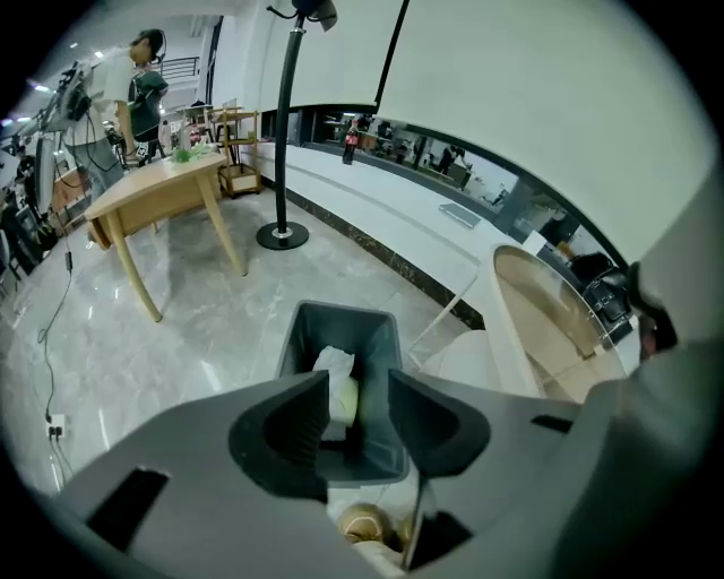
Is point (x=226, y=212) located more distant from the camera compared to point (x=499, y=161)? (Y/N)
Y.
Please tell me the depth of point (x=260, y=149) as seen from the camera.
The depth is 125.8 cm.
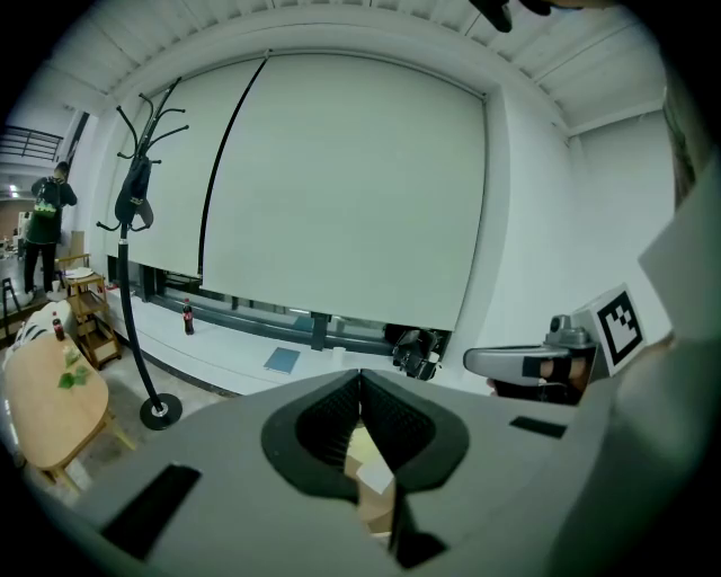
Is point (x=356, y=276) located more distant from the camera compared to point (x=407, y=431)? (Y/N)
Y.
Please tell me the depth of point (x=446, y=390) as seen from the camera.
The depth is 7.3 cm.
